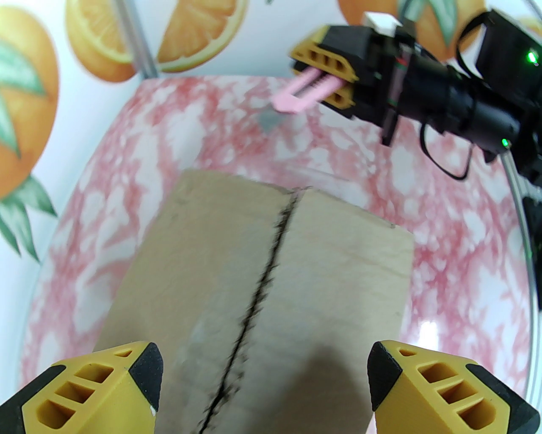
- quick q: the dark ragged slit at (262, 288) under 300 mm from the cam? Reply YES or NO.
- YES
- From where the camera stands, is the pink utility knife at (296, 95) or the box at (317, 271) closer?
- It's the box.
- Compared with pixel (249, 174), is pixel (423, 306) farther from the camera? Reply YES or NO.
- NO
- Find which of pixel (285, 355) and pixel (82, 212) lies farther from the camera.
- Pixel (82, 212), it's more distant.
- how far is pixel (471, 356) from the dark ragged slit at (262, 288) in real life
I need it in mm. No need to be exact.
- Estimated: 296 mm.
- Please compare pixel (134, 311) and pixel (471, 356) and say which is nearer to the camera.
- It looks like pixel (134, 311) is nearer.
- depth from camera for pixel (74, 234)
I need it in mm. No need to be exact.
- Roughly 334 mm from the viewpoint.
